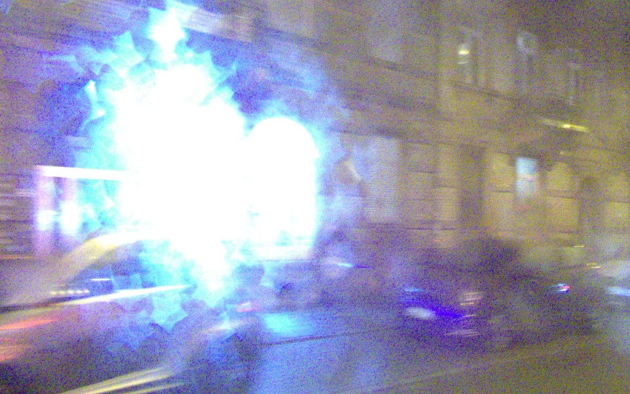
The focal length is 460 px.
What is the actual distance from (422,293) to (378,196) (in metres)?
5.22

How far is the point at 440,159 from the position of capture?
40.3 ft

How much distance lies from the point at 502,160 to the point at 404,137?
12.2ft

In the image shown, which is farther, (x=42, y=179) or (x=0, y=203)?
(x=42, y=179)

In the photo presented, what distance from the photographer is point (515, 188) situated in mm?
14689

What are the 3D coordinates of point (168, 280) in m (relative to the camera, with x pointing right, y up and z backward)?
(-1.24, -0.68, -3.83)

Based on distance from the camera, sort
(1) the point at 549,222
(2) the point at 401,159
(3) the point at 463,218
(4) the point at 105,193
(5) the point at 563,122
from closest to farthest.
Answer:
(4) the point at 105,193, (2) the point at 401,159, (3) the point at 463,218, (5) the point at 563,122, (1) the point at 549,222

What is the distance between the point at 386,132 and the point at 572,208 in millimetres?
7844

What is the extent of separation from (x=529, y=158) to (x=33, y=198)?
13.6 m

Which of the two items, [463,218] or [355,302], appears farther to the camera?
[463,218]

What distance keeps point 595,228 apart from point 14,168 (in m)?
17.2

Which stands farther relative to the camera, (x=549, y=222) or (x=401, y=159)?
(x=549, y=222)

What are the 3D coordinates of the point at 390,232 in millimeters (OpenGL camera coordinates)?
(1825, -830, -11357)

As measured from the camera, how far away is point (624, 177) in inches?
681

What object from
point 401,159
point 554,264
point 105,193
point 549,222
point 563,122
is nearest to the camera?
point 554,264

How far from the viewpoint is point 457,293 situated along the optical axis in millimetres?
6119

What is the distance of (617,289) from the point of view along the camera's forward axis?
9.30 m

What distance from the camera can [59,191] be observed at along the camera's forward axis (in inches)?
300

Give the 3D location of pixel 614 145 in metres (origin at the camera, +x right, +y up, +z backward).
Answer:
(10.55, 1.73, -16.88)

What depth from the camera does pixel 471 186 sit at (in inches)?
522

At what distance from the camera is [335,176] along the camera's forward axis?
10.5 meters

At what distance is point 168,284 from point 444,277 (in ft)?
13.0

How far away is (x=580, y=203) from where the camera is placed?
53.4 feet
